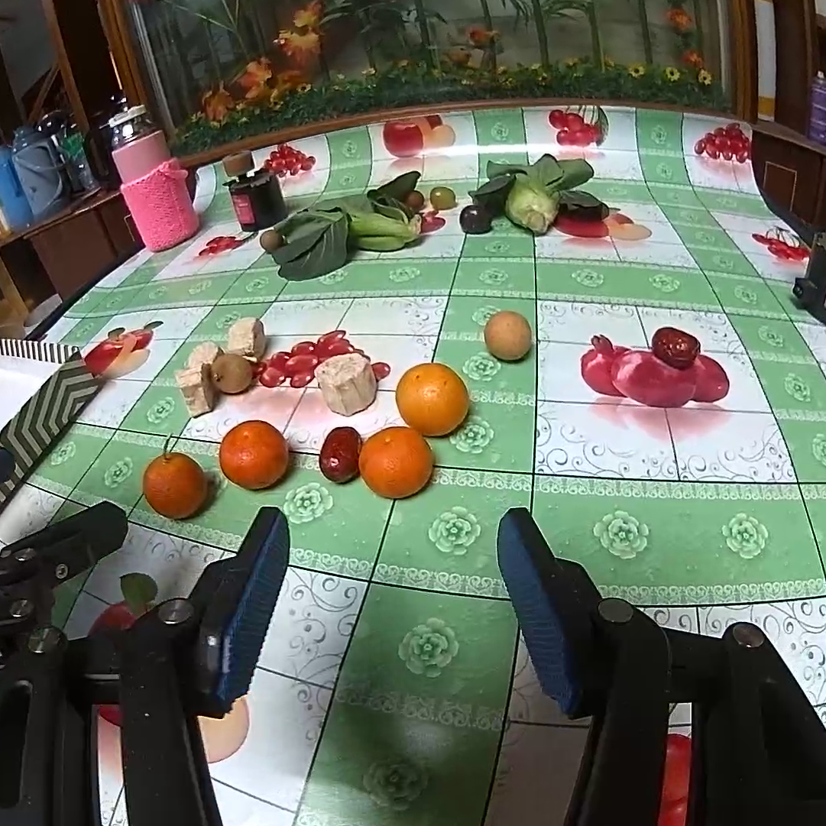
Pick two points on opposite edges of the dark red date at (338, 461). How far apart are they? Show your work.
True span ≈ 2.7 cm
Endpoints: (337, 483), (342, 426)
Span in the image = √((342 − 337)² + (483 − 426)²) = 57 px
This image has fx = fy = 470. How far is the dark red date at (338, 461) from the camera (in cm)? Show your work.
Depth = focal length × true span ÷ span in the image = 470 × 2.7 ÷ 57 = 22.3 cm
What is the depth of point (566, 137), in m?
0.459
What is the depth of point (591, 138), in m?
0.450
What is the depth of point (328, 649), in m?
0.153
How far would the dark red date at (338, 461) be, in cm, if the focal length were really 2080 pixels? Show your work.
Depth = focal length × true span ÷ span in the image = 2080 × 2.7 ÷ 57 = 98.5 cm
